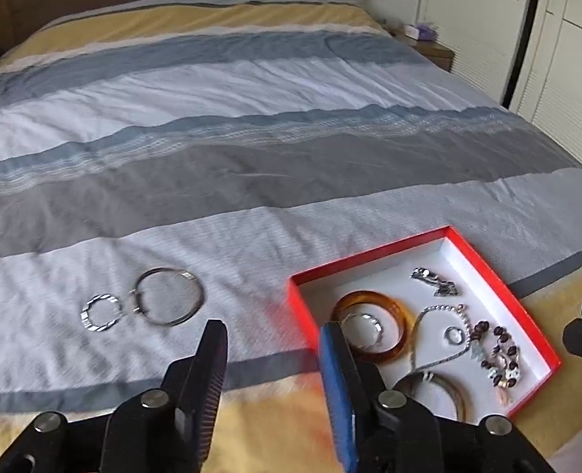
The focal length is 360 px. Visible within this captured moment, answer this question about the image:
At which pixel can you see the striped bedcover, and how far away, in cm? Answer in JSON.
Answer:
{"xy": [205, 168], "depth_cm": 47.3}

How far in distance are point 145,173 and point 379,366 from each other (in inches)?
15.06

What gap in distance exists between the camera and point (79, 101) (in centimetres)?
64.7

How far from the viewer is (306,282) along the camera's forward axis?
12.99 inches

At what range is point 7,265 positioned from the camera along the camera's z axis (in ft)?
1.083

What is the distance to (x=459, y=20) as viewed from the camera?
1.521 metres

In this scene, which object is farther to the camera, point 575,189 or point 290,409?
point 575,189

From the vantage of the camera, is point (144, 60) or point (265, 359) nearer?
point (265, 359)

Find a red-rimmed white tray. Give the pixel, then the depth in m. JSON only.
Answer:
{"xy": [478, 293], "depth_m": 0.359}

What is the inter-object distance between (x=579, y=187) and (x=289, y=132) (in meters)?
0.593

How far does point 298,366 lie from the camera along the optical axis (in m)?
0.287

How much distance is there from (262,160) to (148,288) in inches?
9.95

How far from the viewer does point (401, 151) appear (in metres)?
0.549

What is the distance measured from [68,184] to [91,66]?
2.026ft

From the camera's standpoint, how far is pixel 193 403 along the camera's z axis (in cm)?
7.3

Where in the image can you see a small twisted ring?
(100,311)

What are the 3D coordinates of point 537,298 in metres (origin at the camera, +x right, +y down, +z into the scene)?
(0.300, 0.074, 0.357)

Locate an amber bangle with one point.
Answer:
(374, 325)

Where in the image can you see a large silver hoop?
(168, 297)

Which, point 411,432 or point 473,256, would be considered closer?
point 411,432

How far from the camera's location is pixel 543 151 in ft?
2.082

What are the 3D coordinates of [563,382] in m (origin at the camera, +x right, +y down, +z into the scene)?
(0.292, 0.153, 0.278)
